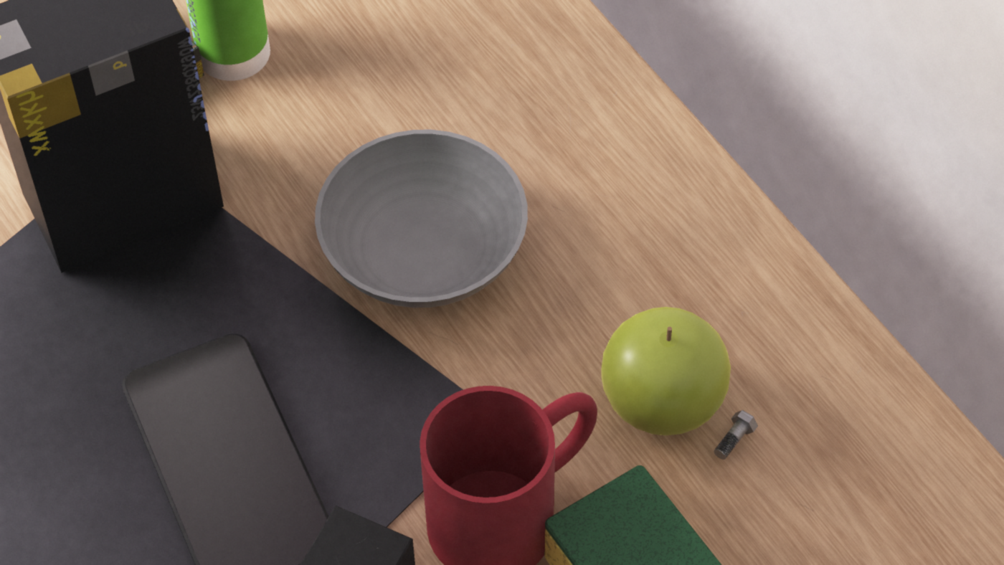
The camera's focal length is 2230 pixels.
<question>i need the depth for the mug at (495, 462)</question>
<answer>The camera is 3.9 feet from the mug at (495, 462).</answer>
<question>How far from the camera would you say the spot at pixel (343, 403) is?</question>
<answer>About 4.0 feet.</answer>
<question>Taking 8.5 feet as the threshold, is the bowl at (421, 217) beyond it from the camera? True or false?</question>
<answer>false</answer>
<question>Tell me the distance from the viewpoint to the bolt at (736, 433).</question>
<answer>That's 3.9 feet.</answer>
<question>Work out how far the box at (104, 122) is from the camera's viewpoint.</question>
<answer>Depth: 3.9 feet.</answer>
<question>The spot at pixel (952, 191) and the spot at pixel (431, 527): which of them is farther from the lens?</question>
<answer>The spot at pixel (952, 191) is the farther one.</answer>
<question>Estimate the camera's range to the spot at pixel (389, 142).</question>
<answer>Somewhere near 4.2 feet.</answer>
